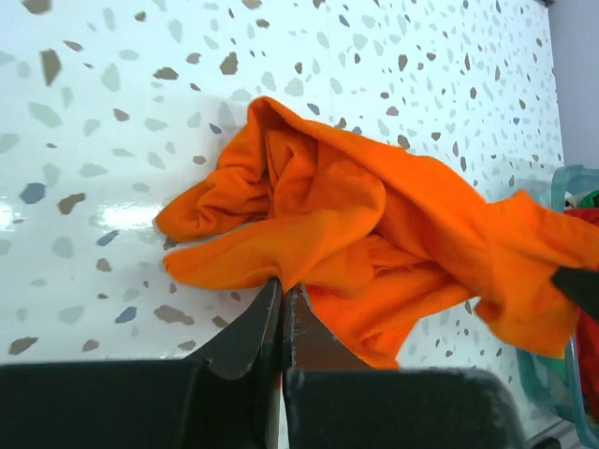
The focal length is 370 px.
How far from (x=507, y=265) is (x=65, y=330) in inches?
12.44

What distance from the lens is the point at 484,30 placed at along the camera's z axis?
54.8 cm

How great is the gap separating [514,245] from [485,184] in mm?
271

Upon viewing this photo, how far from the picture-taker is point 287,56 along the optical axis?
1.172 ft

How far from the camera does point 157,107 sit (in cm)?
28.9

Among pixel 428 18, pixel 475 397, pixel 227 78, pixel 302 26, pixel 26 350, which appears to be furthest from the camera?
pixel 428 18

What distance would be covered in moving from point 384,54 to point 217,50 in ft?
0.681

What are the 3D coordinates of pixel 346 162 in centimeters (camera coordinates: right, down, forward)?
(2.6, -4.1, 22.9)

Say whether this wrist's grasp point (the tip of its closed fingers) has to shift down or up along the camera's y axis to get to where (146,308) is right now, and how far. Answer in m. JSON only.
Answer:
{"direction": "down", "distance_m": 0.036}

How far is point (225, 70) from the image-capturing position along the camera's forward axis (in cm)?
32.2

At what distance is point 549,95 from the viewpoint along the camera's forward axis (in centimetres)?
63.8

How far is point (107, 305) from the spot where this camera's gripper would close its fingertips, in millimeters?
175

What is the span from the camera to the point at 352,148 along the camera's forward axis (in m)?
0.220

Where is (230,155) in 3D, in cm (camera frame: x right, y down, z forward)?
(-5.4, -5.2, 26.4)

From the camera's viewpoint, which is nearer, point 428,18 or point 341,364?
point 341,364

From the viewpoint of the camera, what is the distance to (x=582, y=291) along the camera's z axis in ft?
0.918

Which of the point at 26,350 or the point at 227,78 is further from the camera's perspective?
the point at 227,78

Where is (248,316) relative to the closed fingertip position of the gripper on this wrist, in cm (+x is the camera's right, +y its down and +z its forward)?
(-0.8, 0.1, -4.6)

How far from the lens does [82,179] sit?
257 mm

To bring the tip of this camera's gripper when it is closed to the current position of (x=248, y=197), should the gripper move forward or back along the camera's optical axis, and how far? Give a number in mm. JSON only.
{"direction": "forward", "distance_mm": 122}

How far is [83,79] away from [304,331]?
271 millimetres

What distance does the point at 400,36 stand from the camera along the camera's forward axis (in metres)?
0.446

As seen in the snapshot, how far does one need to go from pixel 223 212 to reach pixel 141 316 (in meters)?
0.098

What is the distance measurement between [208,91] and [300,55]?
11.1 cm

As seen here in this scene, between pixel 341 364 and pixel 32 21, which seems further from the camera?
pixel 32 21

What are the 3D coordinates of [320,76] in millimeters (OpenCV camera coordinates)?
(16, -157, 376)

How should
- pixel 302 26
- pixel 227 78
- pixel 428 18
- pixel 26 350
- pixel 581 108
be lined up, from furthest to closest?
pixel 581 108 → pixel 428 18 → pixel 302 26 → pixel 227 78 → pixel 26 350
